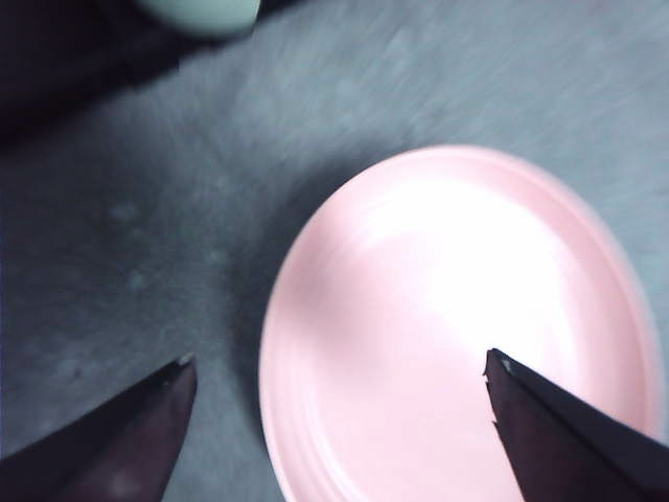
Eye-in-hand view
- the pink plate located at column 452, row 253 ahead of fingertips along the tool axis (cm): 11.6
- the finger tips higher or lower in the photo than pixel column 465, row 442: higher
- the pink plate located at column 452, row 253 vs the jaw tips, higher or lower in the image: higher
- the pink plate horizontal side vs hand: right
